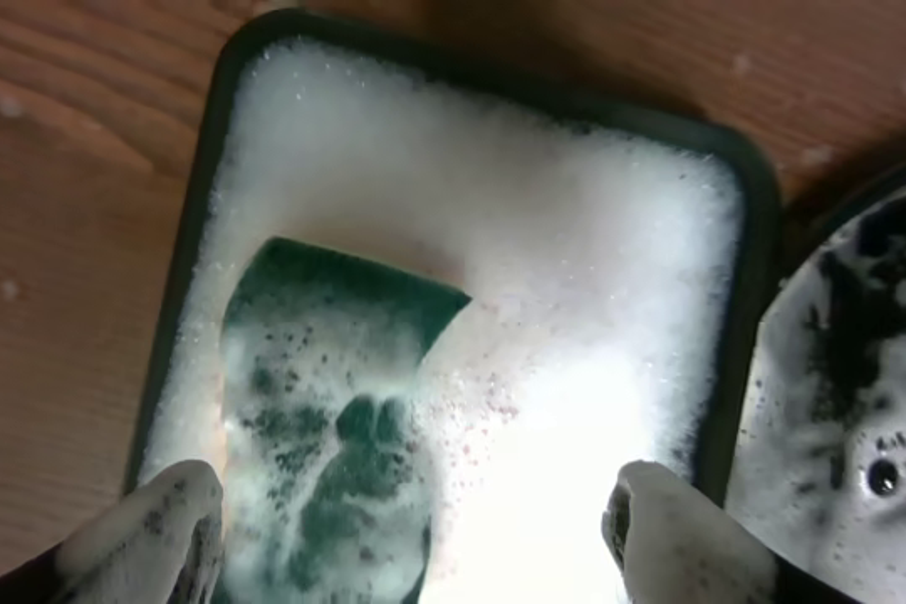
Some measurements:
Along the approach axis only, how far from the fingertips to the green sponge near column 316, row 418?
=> 6.0 centimeters
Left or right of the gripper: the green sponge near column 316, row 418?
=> Left
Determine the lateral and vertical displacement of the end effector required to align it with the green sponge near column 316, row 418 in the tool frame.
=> 3.0 centimeters to the left, 3.0 centimeters down
